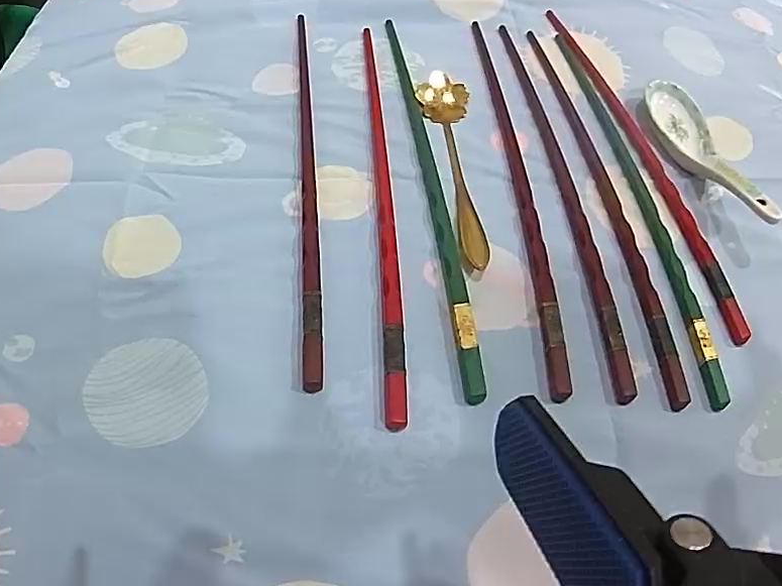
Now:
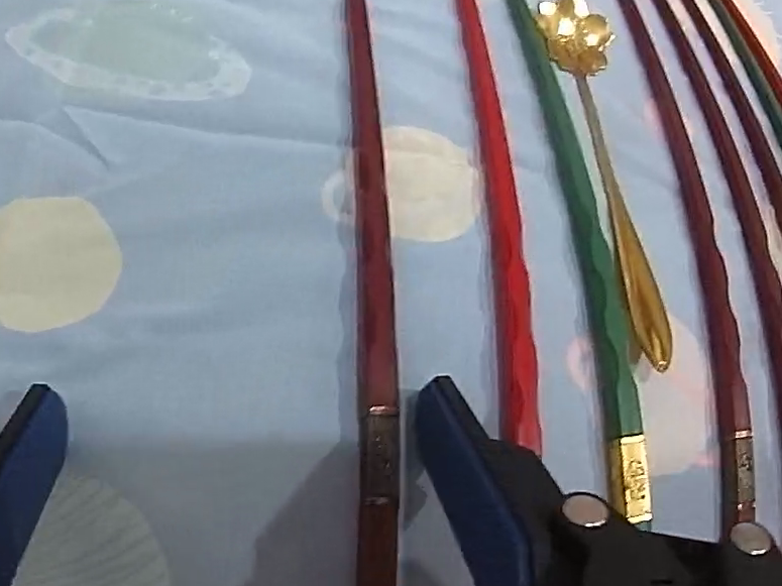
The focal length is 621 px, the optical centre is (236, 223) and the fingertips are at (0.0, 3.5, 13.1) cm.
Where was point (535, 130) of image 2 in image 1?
[410, 157]
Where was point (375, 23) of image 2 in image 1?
[316, 112]
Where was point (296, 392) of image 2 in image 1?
[269, 292]
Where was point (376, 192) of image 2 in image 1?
[310, 198]
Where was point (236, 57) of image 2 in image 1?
[237, 140]
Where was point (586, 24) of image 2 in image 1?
[444, 91]
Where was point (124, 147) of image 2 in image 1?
[178, 189]
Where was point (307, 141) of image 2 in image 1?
[276, 178]
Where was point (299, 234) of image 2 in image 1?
[271, 222]
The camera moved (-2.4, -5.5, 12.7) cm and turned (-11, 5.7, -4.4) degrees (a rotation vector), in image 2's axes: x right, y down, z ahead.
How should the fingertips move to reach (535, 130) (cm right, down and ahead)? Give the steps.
Same point in image 1: (410, 157)
Lens distortion: too large to triangulate
Depth by eye ≈ 15.6 cm
Right of the camera ≈ 8.2 cm
Down from the camera ≈ -2.6 cm
From the fingertips = (right, down, depth) - fingertips = (8.2, -2.6, 15.6) - (0.0, 3.5, 13.1) = (8.2, -6.1, 2.5) cm
Between the fingers? no
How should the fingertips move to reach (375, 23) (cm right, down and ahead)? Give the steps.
Same point in image 1: (316, 112)
Lens distortion: small
Without the rotation = (316, 112) rotated by (11, -5.7, 4.4) degrees = (270, -11)
Parallax in x = 270 - 375 = -105 px
Pixels from centre = 270 - 236 = 34 px
Depth = (focal length · move right - pixels from centre · move ahead) / parallax = (621 · (-2.4) - 34 · 12.7) / (-105) = (-1490.4 - 431.8) / (-105) = -1922.2 / (-105) = 18.3 cm
Right of the camera ≈ 4.3 cm
Down from the camera ≈ -6.2 cm
From the fingertips = (right, down, depth) - fingertips = (4.3, -6.2, 18.3) - (0.0, 3.5, 13.1) = (4.3, -9.7, 5.2) cm
Between the fingers? no
